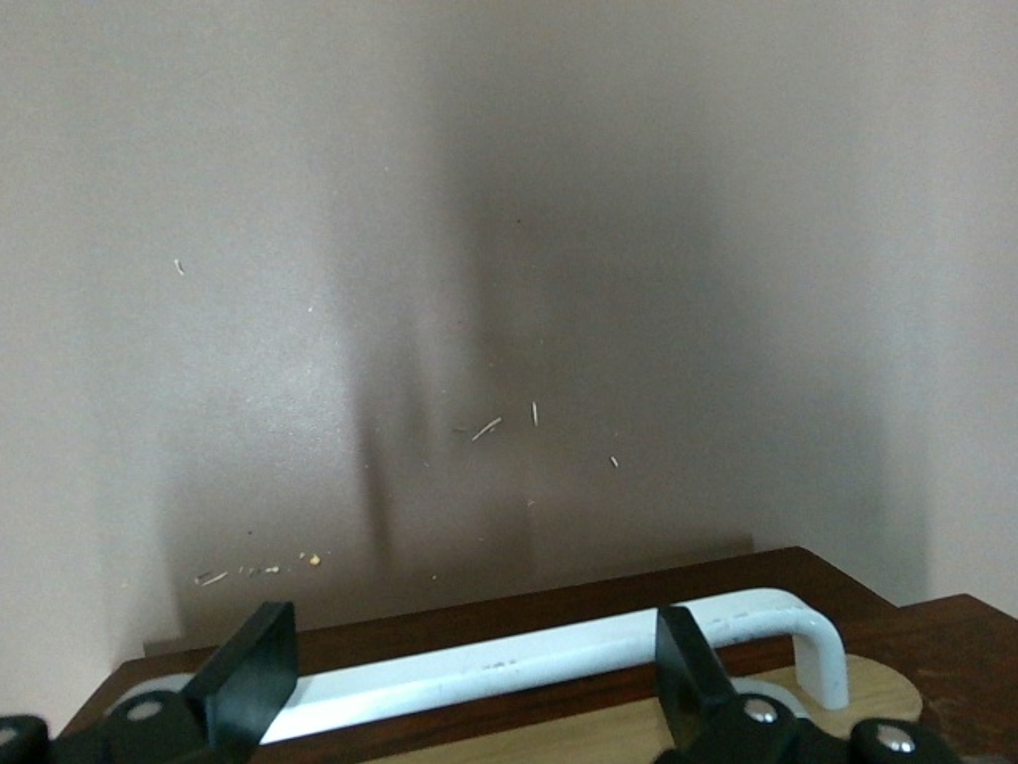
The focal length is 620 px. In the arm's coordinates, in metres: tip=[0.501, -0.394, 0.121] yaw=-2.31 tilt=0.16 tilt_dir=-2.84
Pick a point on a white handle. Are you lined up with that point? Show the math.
White handle: at (559, 662)
Going straight down, the gripper lands at: (452, 473)
Error right in the picture ≈ 0.021 m
Error up in the picture ≈ -0.008 m
Picture right, in the arm's axes = (cos(yaw), sin(yaw)) = (cos(-2.31), sin(-2.31)) = (-0.674, -0.739)
Picture up, in the arm's axes = (-sin(yaw), cos(yaw)) = (0.739, -0.674)
Move = error right × picture right + error up × picture up = 0.021 × (-0.674, -0.739) + (-0.008) × (0.739, -0.674) = (-0.020, -0.010) m
Target = tip + move = (0.501, -0.394) + (-0.020, -0.010) = (0.481, -0.404) m
Distance to move = √((-0.020)² + (-0.010)²) = 0.022 m
Lined up (within 0.02 m)? 0.022 ≥ 0.02, so no
